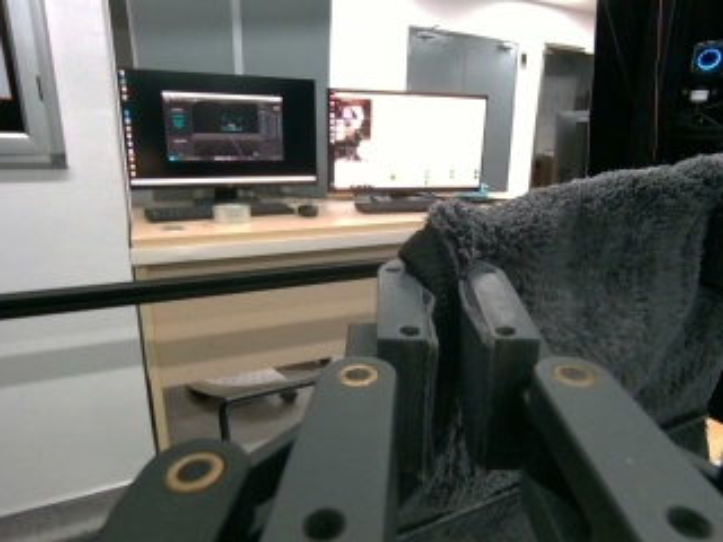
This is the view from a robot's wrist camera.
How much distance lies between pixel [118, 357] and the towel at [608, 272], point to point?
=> roughly 132 cm
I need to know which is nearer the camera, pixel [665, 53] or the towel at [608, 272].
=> the towel at [608, 272]
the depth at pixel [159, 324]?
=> roughly 131 cm
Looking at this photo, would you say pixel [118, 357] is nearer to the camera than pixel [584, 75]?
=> yes
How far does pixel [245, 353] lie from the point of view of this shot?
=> roughly 143 cm
